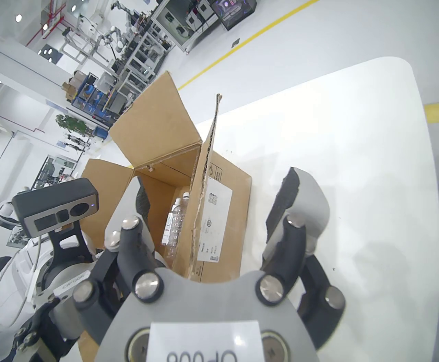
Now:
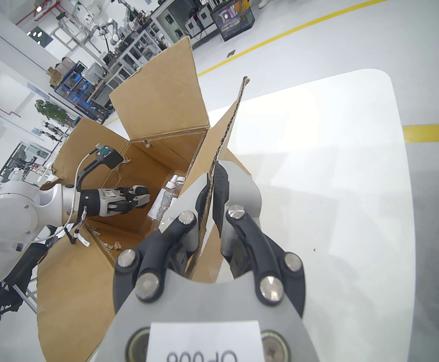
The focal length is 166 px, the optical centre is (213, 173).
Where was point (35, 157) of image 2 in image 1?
[63, 167]
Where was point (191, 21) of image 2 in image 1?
[191, 16]
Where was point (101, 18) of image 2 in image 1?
[104, 26]
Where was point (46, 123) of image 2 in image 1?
[69, 135]
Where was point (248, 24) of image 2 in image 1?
[250, 8]
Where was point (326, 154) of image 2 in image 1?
[342, 161]
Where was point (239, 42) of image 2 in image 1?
[242, 30]
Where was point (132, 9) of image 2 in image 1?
[132, 12]
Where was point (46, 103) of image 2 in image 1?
[66, 117]
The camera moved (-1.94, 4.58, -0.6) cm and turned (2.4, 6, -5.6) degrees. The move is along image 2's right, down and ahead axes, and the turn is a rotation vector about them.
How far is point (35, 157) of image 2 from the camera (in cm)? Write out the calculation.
In image 1: (63, 167)
Lens distortion: too large to triangulate
Estimated depth: about 541.4 cm
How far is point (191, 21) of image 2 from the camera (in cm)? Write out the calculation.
In image 1: (191, 16)
Lens distortion: too large to triangulate
Estimated depth: about 272.0 cm
